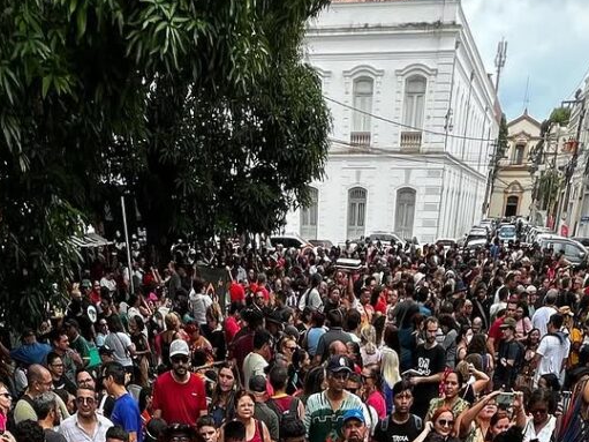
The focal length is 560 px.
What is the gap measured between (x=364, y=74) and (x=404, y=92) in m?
2.01

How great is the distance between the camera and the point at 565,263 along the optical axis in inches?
573

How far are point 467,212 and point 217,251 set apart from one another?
26.3 metres

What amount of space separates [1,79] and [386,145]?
22238 mm

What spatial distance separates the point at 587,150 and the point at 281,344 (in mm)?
39221

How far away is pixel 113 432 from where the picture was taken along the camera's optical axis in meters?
3.77

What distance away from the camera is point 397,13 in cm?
2438

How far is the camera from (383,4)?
24.4 m

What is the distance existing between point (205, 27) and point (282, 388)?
3112mm

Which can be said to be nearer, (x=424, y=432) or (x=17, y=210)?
(x=424, y=432)

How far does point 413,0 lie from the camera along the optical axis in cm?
2393

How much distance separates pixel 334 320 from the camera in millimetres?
6539

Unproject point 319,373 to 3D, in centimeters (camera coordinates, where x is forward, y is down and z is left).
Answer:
(515, 140, -25)

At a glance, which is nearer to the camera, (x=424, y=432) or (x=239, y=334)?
(x=424, y=432)

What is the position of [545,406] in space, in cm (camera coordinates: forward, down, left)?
(421, 147, -199)

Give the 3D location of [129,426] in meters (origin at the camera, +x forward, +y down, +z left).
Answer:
(4.75, 1.67, 1.32)

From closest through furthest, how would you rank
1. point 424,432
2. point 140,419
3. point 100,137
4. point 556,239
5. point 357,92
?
point 424,432
point 140,419
point 100,137
point 556,239
point 357,92

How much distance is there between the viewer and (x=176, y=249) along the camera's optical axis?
14369 millimetres

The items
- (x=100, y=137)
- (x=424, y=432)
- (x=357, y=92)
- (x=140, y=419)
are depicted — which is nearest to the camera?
(x=424, y=432)

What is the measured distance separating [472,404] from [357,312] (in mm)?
2879

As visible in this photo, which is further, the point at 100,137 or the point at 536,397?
the point at 100,137

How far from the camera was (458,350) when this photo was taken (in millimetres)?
6513

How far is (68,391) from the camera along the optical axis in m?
5.71
